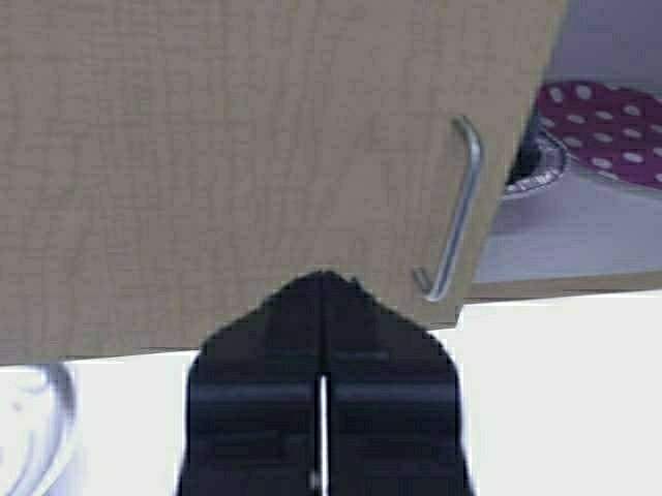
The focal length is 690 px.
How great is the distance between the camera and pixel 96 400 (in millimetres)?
716

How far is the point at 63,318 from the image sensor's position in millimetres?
333

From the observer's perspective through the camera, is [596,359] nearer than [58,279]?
No

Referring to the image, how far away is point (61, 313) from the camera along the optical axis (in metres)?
0.331

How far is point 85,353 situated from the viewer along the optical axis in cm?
35.2

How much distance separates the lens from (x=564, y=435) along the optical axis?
0.752 meters

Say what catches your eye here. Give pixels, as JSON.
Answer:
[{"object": "tan-olive wood-grain wall cabinet", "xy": [260, 155]}, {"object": "purple dotted dish", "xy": [610, 128]}]

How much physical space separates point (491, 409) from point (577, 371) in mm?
140

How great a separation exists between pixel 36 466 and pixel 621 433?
2.003 ft

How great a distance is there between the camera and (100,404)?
0.712 metres

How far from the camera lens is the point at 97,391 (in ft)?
2.377

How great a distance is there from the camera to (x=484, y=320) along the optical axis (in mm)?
887

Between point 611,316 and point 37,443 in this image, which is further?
point 611,316

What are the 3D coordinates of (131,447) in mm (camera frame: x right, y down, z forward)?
(-197, 179, 674)

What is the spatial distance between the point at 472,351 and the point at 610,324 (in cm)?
21.3

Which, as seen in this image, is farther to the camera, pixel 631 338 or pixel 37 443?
pixel 631 338

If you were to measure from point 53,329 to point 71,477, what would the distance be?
14.35 inches

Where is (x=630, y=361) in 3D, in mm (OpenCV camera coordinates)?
(374, 120, 861)
